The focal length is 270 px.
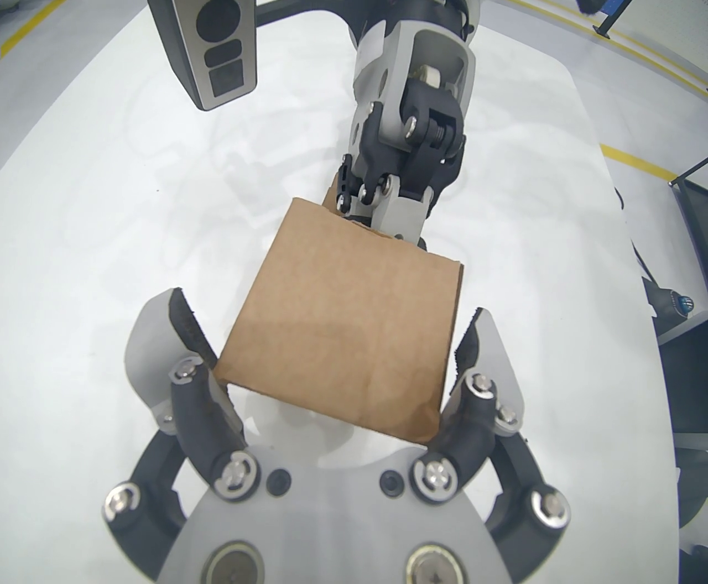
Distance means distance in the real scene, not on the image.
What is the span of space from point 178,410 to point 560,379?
250mm

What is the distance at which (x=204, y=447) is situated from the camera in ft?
0.204

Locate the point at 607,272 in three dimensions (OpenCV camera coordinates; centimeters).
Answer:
(26.2, -2.3, 24.3)

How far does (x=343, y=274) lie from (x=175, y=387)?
0.222ft

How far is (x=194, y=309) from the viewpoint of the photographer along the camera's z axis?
169mm

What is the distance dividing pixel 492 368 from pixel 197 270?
0.179 m

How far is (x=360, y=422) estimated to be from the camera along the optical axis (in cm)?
8.8

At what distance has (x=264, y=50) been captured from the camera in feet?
0.884

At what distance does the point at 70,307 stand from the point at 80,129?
16.1 cm

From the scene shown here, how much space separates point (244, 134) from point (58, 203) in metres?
0.149

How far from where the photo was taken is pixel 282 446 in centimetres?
15.1

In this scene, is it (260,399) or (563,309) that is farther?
(563,309)

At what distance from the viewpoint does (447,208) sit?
0.235 metres

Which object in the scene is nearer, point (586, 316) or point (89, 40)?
point (586, 316)

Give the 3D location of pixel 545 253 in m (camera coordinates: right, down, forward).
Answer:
(0.191, -0.041, 0.238)

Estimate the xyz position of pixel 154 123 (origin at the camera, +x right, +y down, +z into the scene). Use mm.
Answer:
(-157, -148, 215)

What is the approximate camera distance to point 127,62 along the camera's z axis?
0.772 ft

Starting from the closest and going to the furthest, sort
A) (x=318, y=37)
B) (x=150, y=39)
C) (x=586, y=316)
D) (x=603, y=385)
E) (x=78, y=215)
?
(x=78, y=215)
(x=603, y=385)
(x=586, y=316)
(x=150, y=39)
(x=318, y=37)

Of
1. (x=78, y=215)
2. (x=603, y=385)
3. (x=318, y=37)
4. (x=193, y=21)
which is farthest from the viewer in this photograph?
(x=318, y=37)

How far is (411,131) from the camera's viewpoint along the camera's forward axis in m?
0.090

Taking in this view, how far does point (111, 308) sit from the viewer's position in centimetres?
16.1

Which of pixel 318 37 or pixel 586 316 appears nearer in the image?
pixel 586 316

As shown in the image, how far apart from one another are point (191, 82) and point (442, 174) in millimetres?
119
